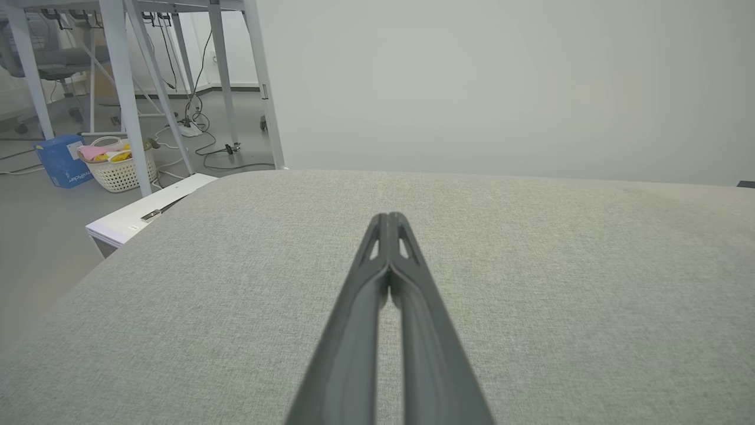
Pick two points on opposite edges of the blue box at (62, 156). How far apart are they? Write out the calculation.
Physical span: about 23.1 cm
Endpoints: (56, 137), (72, 187)
Apparent span = sqrt((72 - 56)^2 + (187 - 137)^2) = 52 px
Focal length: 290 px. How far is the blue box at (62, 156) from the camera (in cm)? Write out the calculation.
Distance = focal length * physical span / apparent span = 290 * 23.1 / 52 = 128.8 cm
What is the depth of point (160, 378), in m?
0.20
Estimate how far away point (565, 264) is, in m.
0.28
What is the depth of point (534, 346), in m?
0.21
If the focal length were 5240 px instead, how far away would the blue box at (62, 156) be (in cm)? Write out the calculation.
Distance = focal length * physical span / apparent span = 5240 * 23.1 / 52 = 2327.8 cm
